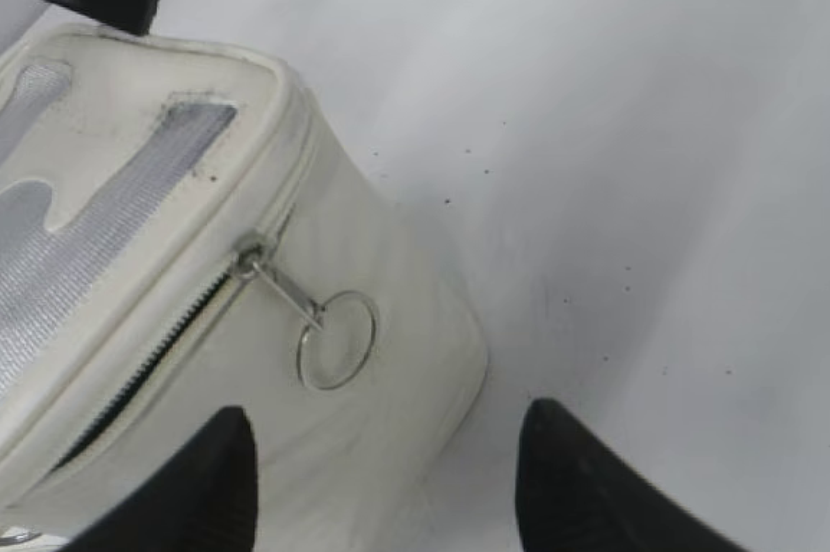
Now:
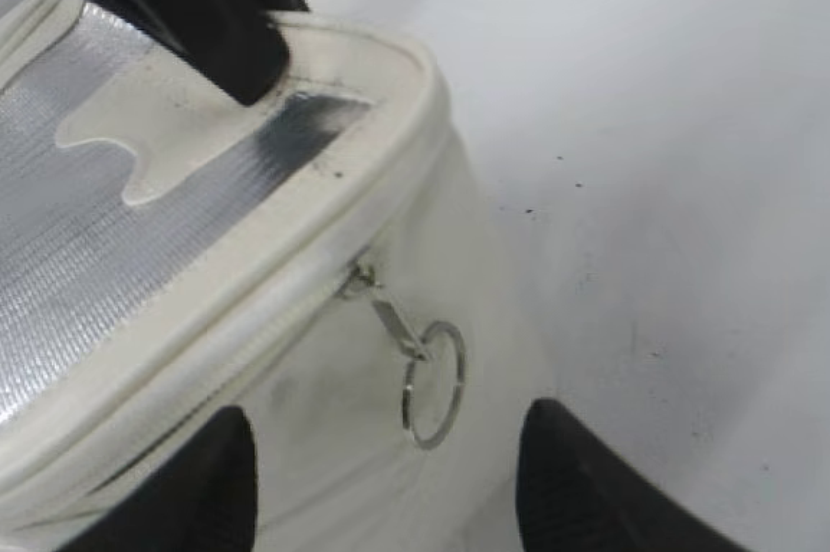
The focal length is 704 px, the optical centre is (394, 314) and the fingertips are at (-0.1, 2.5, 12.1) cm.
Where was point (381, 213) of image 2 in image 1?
[253, 203]
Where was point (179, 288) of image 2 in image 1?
[102, 293]
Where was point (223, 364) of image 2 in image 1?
[140, 348]
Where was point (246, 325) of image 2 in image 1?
[155, 312]
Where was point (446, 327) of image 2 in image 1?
[355, 295]
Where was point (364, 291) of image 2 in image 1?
[257, 271]
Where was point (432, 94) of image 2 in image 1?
[284, 97]
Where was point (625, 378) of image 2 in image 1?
[541, 324]
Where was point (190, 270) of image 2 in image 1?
[109, 278]
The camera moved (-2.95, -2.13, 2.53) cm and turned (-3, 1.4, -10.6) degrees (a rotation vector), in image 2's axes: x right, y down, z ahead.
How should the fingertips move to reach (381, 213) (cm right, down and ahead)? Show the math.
Same point in image 1: (253, 203)
Lens distortion: small
With the camera's turn undone = (253, 203) rotated by (3, -1.4, 10.6) degrees = (260, 138)
Shift in x = 260 - 381 = -121 px
Pixels from centre = 260 - 394 = -134 px
Depth = (focal length * move right - pixels from centre * move ahead) / shift = (704 * (-2.95) - (-134) * 2.53) / (-121) = (-2076.8 - (-339.02)) / (-121) = -1737.78 / (-121) = 14.4 cm
Right of the camera = (x - centre x) * depth / focal length = (381 - 394) * 14.4 / 704 = -0.3 cm
Down from the camera = (y - centre y) * depth / focal length = (213 - 314) * 14.4 / 704 = -2.1 cm
From the fingertips = (right, down, depth) - fingertips = (-0.3, -2.1, 14.4) - (-0.1, 2.5, 12.1) = (-0.2, -4.6, 2.3) cm
Between the fingers? no
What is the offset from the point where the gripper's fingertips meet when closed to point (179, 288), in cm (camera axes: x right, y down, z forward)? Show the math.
Same point in image 1: (102, 293)
Lens distortion: small
With the camera's turn undone = (102, 293) rotated by (3, -1.4, 10.6) degrees = (93, 200)
Shift in y = 200 - 288 = -88 px
Pixels from centre = 200 - 314 = -114 px
Depth = (focal length * move down - pixels from centre * move ahead) / shift = (704 * (-2.13) - (-114) * 2.53) / (-88) = (-1499.52 - (-288.42)) / (-88) = -1211.1 / (-88) = 13.8 cm
Right of the camera = (x - centre x) * depth / focal length = (179 - 394) * 13.8 / 704 = -4.2 cm
Down from the camera = (y - centre y) * depth / focal length = (288 - 314) * 13.8 / 704 = -0.5 cm
From the fingertips = (right, down, depth) - fingertips = (-4.2, -0.5, 13.8) - (-0.1, 2.5, 12.1) = (-4.1, -3.0, 1.7) cm
Between the fingers? no
